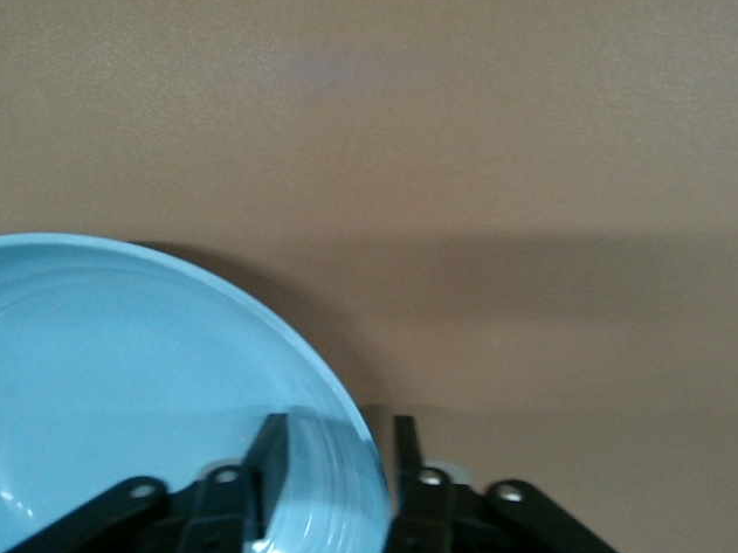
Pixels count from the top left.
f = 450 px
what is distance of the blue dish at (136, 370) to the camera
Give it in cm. 15.8
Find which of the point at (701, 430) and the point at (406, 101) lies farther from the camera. point at (701, 430)
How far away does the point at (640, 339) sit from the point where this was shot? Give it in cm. 15.7
